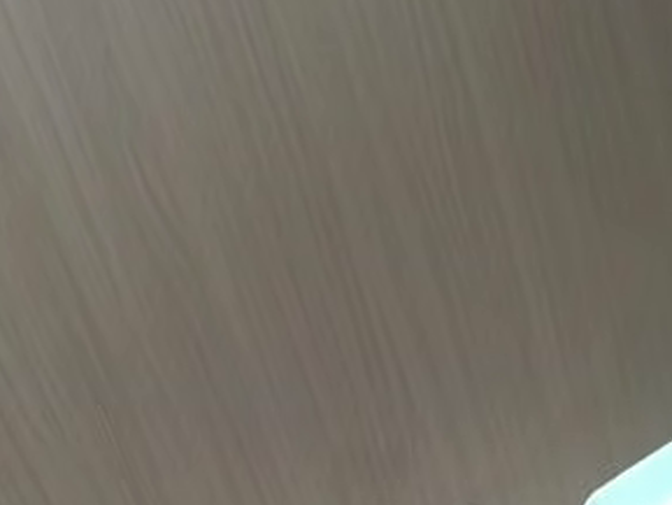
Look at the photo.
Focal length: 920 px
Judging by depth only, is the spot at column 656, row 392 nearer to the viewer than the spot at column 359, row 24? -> no
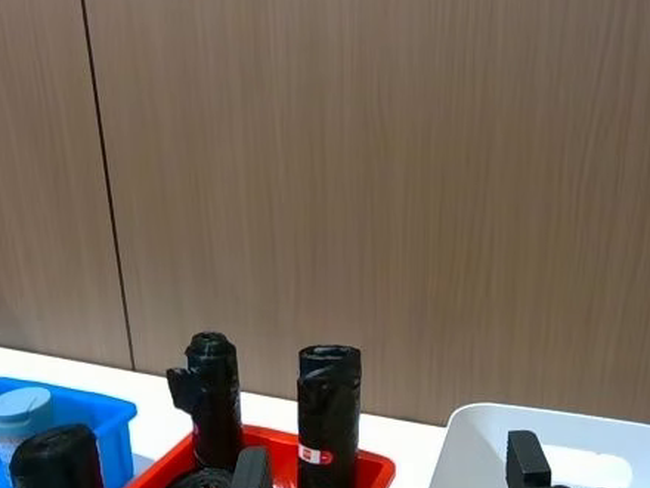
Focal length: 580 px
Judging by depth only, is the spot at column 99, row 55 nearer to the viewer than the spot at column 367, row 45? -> no
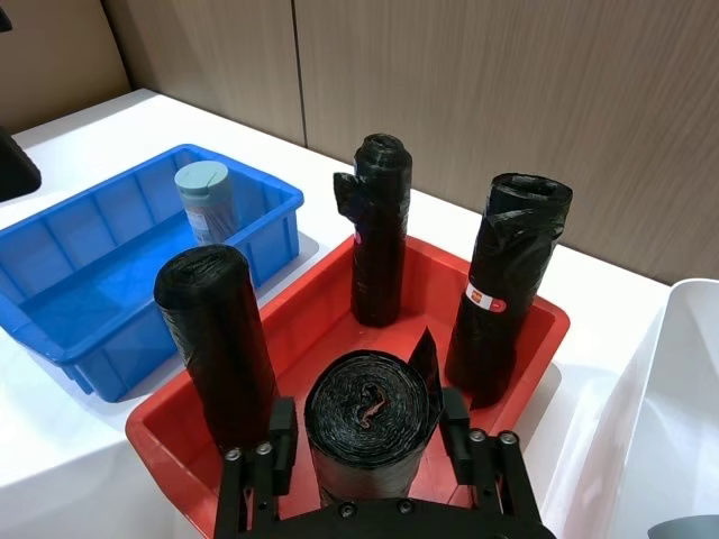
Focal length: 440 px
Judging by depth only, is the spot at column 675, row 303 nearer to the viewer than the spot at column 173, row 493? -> no
